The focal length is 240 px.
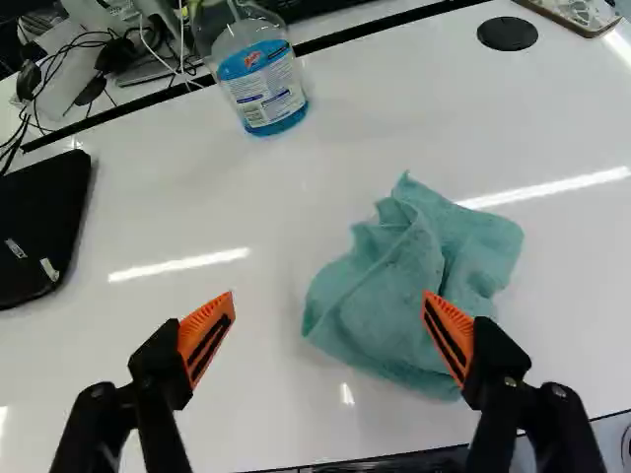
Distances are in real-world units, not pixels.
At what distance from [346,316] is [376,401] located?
0.295 ft

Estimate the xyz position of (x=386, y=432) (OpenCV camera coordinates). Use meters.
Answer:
(0.059, 0.175, 0.217)

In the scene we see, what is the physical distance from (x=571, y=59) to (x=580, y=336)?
39.6 cm

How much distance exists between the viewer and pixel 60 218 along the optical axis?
360mm

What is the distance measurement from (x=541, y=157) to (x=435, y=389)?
30.3 cm

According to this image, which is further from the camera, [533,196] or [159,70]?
[159,70]

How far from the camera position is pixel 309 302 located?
250mm

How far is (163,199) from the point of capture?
0.371 m

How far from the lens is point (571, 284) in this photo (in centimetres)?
23.2

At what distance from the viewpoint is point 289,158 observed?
355mm

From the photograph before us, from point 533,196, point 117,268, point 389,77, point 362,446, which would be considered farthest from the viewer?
point 389,77

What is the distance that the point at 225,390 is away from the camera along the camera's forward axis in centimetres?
25.1

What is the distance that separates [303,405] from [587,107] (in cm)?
50.9

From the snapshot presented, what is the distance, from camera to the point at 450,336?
0.137 meters

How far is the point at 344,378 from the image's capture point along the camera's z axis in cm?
23.7

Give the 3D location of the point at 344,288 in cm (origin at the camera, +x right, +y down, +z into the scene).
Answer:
(2.0, 4.2, 23.2)

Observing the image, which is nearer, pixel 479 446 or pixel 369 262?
pixel 479 446

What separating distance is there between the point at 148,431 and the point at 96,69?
2.542 ft

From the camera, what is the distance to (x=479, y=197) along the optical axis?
282mm

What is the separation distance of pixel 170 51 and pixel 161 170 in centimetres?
26.9

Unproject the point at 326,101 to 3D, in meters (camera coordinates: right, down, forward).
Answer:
(0.004, -0.235, 0.382)

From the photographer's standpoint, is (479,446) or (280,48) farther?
(280,48)

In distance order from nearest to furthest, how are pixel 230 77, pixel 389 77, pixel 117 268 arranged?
pixel 230 77, pixel 117 268, pixel 389 77
